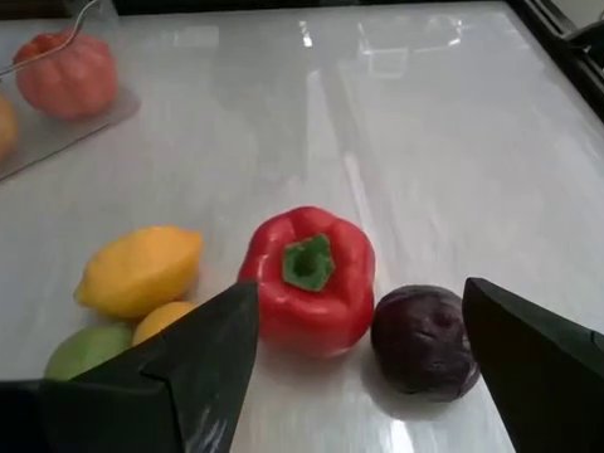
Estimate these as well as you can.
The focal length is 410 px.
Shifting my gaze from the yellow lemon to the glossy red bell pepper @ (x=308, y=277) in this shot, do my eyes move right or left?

right

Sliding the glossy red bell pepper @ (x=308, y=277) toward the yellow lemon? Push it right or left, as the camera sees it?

left

